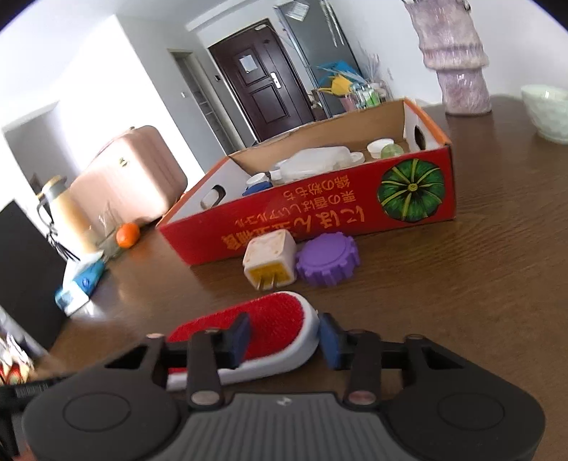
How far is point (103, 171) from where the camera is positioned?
20.72 inches

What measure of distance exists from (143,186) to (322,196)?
492 mm

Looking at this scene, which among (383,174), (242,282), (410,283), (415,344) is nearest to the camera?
(415,344)

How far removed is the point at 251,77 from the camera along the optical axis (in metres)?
4.018

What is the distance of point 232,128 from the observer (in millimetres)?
3931

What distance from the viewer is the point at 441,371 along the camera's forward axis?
2.29 inches

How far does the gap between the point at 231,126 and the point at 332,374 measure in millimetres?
4226

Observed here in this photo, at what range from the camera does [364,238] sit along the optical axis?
0.232 meters

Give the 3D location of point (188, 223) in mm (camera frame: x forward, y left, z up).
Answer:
(280, 104, 9)

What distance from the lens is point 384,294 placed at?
0.175 m

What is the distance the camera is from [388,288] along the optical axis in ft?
0.580

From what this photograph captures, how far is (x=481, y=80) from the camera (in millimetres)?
330

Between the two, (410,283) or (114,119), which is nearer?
(410,283)

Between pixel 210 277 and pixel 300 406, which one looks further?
pixel 210 277

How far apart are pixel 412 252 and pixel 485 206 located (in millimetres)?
92

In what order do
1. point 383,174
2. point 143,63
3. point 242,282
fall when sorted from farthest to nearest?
point 143,63, point 242,282, point 383,174

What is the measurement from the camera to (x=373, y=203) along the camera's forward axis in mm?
212

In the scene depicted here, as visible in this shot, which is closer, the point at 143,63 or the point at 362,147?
the point at 362,147

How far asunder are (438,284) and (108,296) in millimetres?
493

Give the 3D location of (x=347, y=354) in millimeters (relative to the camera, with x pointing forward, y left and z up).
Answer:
(86, -23, -43)

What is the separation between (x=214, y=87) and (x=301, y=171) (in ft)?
13.587

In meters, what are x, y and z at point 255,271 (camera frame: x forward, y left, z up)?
(0.221, 0.024, -0.034)

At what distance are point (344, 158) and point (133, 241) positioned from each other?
49.8 centimetres
